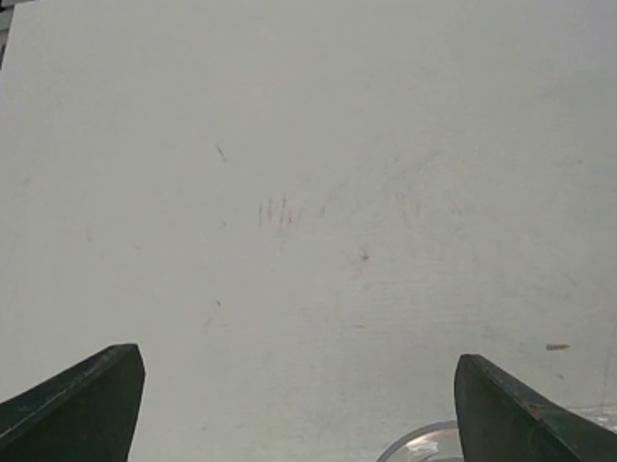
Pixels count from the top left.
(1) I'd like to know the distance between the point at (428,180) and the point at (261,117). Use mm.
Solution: 130 millimeters
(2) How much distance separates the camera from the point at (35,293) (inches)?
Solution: 17.2 inches
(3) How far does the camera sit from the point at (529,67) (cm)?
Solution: 45.2 centimeters
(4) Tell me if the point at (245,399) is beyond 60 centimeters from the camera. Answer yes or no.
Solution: no
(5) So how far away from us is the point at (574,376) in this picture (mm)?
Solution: 346 millimeters
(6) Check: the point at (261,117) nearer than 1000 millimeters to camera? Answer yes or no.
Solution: yes
